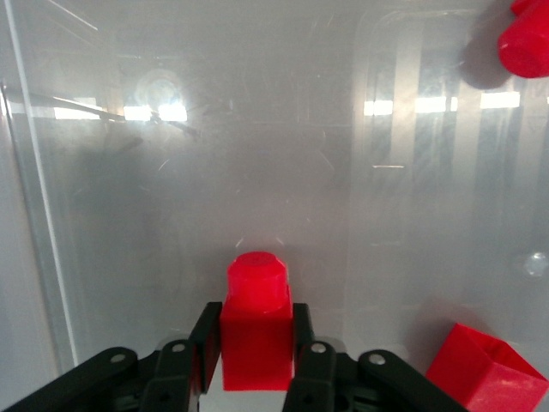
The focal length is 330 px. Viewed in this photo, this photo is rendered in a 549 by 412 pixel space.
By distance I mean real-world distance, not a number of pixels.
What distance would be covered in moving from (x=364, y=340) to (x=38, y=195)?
0.595ft

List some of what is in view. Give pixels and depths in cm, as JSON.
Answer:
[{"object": "small bright red plastic block", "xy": [257, 330], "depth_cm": 13.8}]

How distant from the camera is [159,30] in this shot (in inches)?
5.65

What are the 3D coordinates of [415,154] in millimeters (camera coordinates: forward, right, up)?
(153, 64, 26)

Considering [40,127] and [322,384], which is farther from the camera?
[40,127]

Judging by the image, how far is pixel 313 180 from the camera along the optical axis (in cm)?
15.7

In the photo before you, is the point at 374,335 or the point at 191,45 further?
the point at 374,335

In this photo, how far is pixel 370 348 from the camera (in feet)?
0.580

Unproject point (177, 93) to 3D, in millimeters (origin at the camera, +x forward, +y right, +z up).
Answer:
(149, -45, 52)

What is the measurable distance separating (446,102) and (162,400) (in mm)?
157

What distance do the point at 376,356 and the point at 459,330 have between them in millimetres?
85

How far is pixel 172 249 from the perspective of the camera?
16.7 cm

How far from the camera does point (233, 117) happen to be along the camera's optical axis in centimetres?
15.1

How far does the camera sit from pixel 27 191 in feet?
0.530

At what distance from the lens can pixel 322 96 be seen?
148 millimetres

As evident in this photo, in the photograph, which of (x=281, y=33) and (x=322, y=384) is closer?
(x=322, y=384)

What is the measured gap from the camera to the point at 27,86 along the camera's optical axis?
0.493ft

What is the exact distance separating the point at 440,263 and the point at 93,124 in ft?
0.591
